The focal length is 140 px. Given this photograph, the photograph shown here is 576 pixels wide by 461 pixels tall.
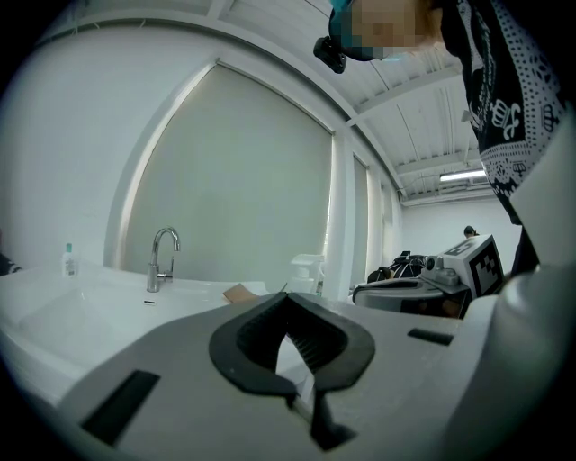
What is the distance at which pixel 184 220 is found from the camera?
64.3cm

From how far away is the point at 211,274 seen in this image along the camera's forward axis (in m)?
0.717

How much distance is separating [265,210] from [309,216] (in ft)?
1.445

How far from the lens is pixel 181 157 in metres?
0.625

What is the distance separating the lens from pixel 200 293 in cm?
49.5

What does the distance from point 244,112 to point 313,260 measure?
1211 mm

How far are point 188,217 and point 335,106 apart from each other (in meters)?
2.044

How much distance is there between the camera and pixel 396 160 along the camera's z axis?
2.103m

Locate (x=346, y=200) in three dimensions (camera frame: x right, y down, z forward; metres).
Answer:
(0.634, -0.294, 1.339)

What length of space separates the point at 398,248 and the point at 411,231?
57.7 cm

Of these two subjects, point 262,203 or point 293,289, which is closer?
point 293,289

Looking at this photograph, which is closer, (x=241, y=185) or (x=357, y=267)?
(x=241, y=185)

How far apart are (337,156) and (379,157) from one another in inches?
50.67

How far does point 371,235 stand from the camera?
1945 mm

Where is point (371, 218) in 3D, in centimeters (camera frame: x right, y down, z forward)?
(137.4, -16.0, 198.8)

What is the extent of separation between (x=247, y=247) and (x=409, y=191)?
12.944ft

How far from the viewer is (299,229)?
1128 millimetres

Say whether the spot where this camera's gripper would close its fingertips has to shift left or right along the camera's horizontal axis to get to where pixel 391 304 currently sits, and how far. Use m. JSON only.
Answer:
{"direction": "right", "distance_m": 0.104}

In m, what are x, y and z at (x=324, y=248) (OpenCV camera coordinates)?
(0.377, 0.209, 1.316)

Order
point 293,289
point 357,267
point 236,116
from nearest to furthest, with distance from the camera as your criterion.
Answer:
1. point 293,289
2. point 236,116
3. point 357,267

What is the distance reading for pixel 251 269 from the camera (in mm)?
867

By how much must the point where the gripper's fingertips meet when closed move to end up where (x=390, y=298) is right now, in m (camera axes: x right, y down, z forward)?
(0.103, 0.022, 0.005)

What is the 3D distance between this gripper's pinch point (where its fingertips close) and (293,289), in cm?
25.4

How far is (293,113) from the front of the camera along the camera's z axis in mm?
1173

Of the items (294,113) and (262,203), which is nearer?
(262,203)

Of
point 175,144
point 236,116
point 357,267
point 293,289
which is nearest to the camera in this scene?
point 293,289

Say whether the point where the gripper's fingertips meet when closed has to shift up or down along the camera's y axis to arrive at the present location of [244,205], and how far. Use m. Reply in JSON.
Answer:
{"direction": "up", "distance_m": 0.201}
